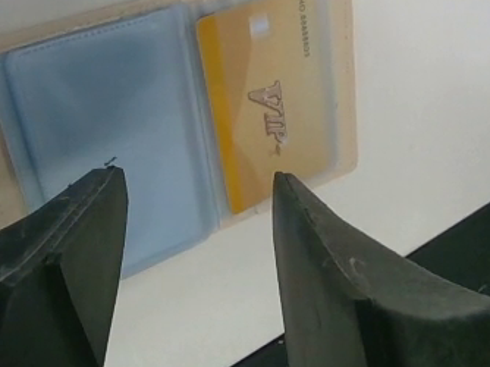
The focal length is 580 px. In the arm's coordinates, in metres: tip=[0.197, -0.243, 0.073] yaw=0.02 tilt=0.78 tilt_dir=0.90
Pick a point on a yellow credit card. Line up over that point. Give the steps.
Yellow credit card: pixel (261, 47)
Where the gripper would land: (110, 115)
Offset right in the image: about 0.063 m
Offset up in the image: about 0.018 m
Image right, in the arm's axes = (cos(yaw), sin(yaw)) = (cos(0.02), sin(0.02)) = (1.000, 0.020)
Image up, in the arm's axes = (-sin(yaw), cos(yaw)) = (-0.020, 1.000)
Move = offset right * image right + offset up * image up = 0.063 * (1.000, 0.020) + 0.018 * (-0.020, 1.000) = (0.063, 0.019) m
Target = tip + move = (0.197, -0.243) + (0.063, 0.019) = (0.260, -0.224) m
Length of the move = sqrt(0.063^2 + 0.019^2) = 0.066 m
Lined up already (within 0.02 m)? 0.066 >= 0.02, so no
